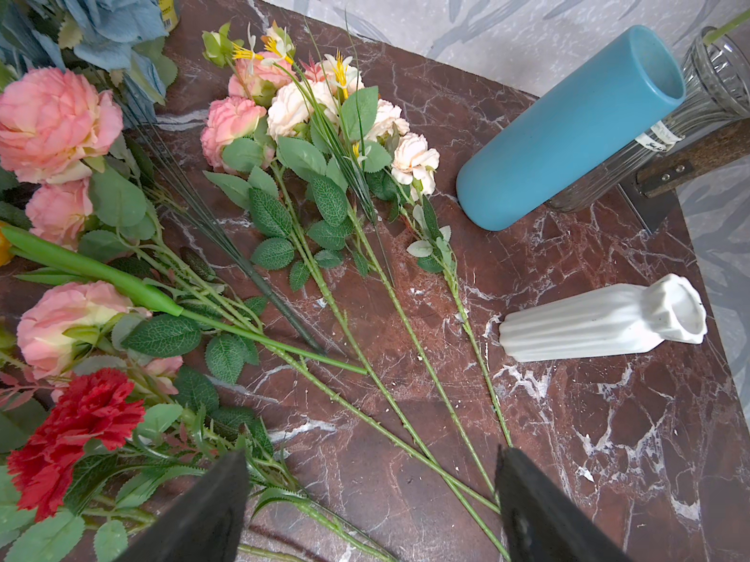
If a tracker's offset is estimated x minus true x (rightward positive), and it put the estimate on the red flower at (93,412) when the truth was the white ribbed vase at (620,318), is the offset negative or positive? Negative.
Imagine showing someone this image flipped left-to-right; which object would they see farther right, the white ribbed vase at (620,318) or the red flower at (93,412)? The red flower.
Would the lens need a longer focus distance for the red flower at (93,412) than for the white ribbed vase at (620,318)? No.
Suppose the gripper picks items starting from the bottom of the frame and working up. Which of the red flower at (93,412) or the white ribbed vase at (620,318) does it pick second? The white ribbed vase.
